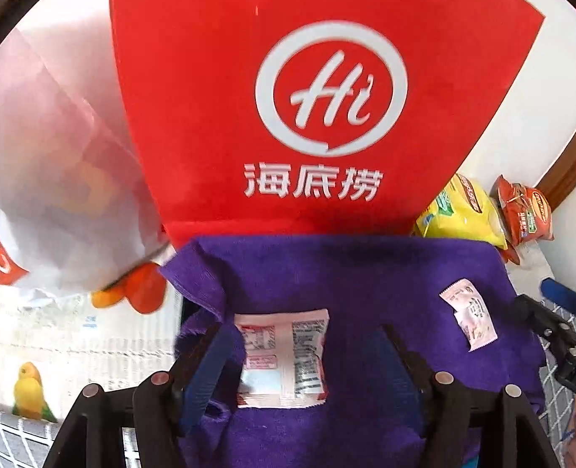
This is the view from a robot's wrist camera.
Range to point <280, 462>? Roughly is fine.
About 12 centimetres.
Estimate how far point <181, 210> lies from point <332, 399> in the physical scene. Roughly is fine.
The distance is about 18 centimetres.
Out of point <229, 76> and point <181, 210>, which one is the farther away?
The more distant is point <181, 210>.
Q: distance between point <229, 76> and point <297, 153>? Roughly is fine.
Somewhere around 6 centimetres.
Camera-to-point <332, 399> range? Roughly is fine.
Approximately 16 centimetres.
